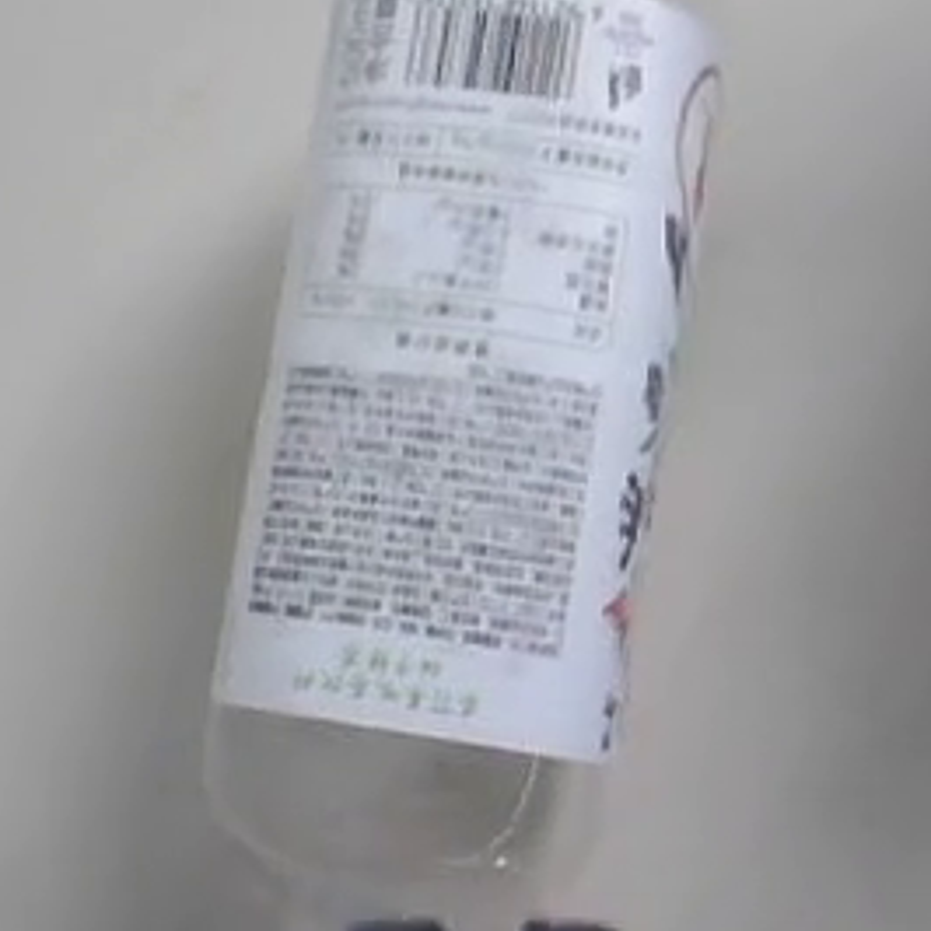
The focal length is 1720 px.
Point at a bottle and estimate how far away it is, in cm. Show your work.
Position in the image: (453, 491)
Endpoints: (253, 465), (647, 527)
Span in the image = √((647 − 253)² + (527 − 465)²) = 399 px
Physical span ≈ 5.8 cm
Distance from the camera = focal length × physical span / span in the image = 1720 × 5.8 / 399 = 25.0 cm
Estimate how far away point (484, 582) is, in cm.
24.0
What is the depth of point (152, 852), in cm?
30.7
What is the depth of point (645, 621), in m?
0.299
